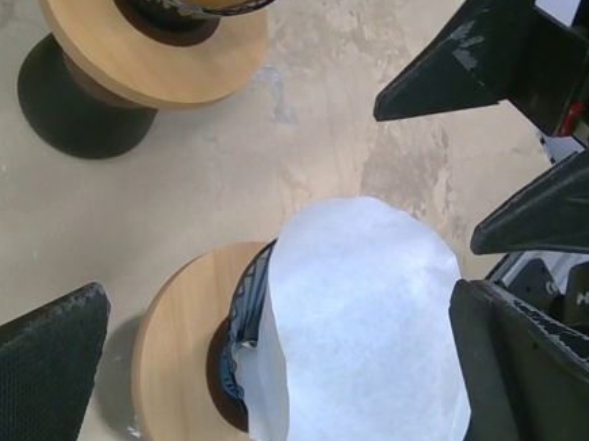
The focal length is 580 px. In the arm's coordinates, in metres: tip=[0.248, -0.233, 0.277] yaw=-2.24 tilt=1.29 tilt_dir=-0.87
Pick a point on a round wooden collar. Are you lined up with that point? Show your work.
Round wooden collar: pixel (169, 77)
Spot straight below the gripper: (130, 342)
Offset right in the image ≈ 0.000 m
Offset up in the image ≈ 0.125 m
Image right, in the arm's axes = (cos(yaw), sin(yaw)) = (cos(-2.24), sin(-2.24)) = (-0.620, -0.784)
Image up, in the arm's axes = (-sin(yaw), cos(yaw)) = (0.784, -0.620)
Move = offset right × image right + offset up × image up = 0.000 × (-0.620, -0.784) + 0.125 × (0.784, -0.620) = (0.098, -0.077) m
Goal = tip + move = (0.248, -0.233) + (0.098, -0.077) = (0.346, -0.310) m
Length of the move = √(0.098² + (-0.077)²) = 0.125 m
Lined up (within 0.02 m)? 0.125 ≥ 0.02, so no
